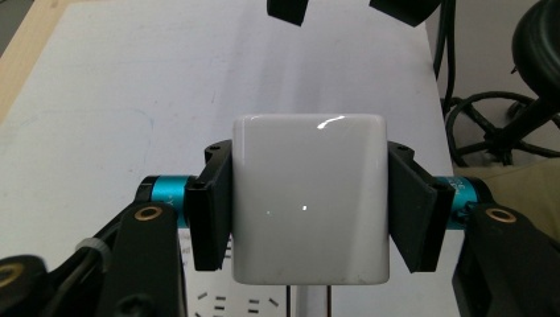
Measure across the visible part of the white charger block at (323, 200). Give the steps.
Physical span ≈ 4.0 cm
Endpoints: (234, 200), (386, 200)
Span in the image = 386 − 234 = 152 px
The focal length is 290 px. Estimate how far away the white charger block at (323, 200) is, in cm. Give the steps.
Distance = focal length × physical span ÷ span in the image = 290 × 4.0 ÷ 152 = 7.6 cm
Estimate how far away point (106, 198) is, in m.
0.286
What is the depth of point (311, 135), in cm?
7.6
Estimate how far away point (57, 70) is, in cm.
36.9
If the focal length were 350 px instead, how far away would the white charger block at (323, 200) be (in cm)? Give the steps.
Distance = focal length × physical span ÷ span in the image = 350 × 4.0 ÷ 152 = 9.2 cm
